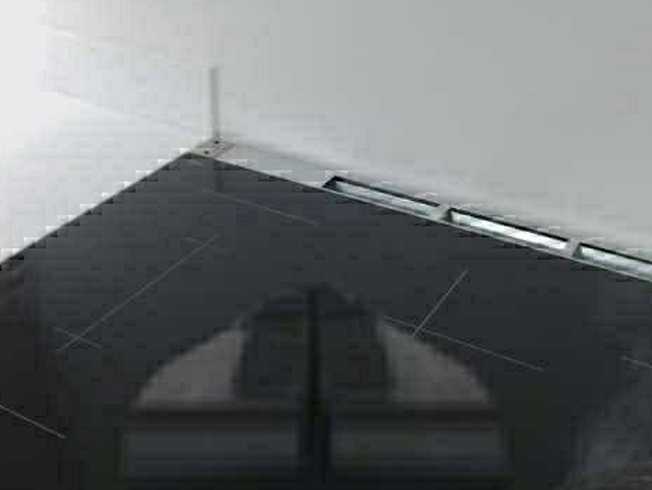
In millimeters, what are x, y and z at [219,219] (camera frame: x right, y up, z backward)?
(-103, 24, -904)

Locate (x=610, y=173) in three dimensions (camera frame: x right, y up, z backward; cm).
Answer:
(25.4, 6.4, -83.3)

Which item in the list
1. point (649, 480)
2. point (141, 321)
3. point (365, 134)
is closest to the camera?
point (649, 480)

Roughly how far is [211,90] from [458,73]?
285 mm

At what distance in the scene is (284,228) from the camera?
2.920ft

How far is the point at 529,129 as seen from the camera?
2.787ft

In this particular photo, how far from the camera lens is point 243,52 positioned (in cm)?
96.0

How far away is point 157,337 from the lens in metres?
0.746

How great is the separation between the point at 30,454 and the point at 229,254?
0.281 m

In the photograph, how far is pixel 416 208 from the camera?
3.036ft

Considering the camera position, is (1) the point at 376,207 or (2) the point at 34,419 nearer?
(2) the point at 34,419

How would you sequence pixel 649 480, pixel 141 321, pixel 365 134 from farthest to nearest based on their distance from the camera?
pixel 365 134, pixel 141 321, pixel 649 480

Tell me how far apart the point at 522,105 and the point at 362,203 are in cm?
18.8

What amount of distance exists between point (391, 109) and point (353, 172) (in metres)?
0.088

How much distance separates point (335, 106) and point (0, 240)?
34.9 centimetres

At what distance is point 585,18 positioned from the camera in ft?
2.547

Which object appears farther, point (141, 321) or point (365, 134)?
point (365, 134)

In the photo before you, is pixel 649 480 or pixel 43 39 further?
pixel 43 39

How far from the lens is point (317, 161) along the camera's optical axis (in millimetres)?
981

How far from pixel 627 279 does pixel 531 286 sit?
8.8cm

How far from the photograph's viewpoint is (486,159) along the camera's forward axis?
886 millimetres

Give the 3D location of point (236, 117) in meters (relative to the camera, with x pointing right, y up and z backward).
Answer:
(-0.096, 0.137, -1.007)

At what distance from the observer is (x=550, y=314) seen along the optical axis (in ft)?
2.546
